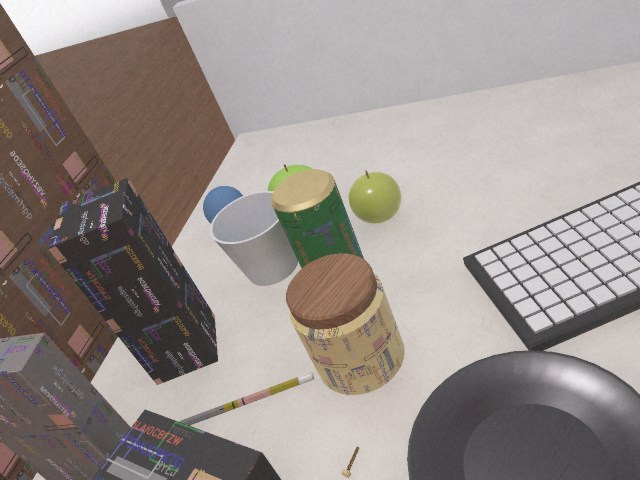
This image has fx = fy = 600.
Query: need distance the box @ (135, 280) to the can @ (314, 216)
Give it in centimeters.
Result: Just about 17.3 centimetres.
Query: what is distance between the jar @ (345, 323) and the pencil @ (249, 399)
Give it in centimeters.
Result: Approximately 14.5 centimetres.
Query: Which is the far one, the can @ (314, 216) or the jar @ (345, 323)?
Result: My answer is the can.
Query: please estimate depth for the point at (427, 417)
Give it in centimeters.
Result: Around 46.1 centimetres.
Query: quick q: the box @ (135, 280) under 70 centimetres from the cam?
Result: Yes
Query: How far back from the lens is the pencil @ (249, 399)? Give it in centimeters.
Result: The pencil @ (249, 399) sits about 55.0 centimetres away.
Query: Of the point at (105, 383) and the point at (535, 299), is the latter farther from the camera?
Result: No
Query: Of the point at (323, 150) and the point at (82, 409), which has the smaller depth?
Result: Looks like the point at (82, 409).
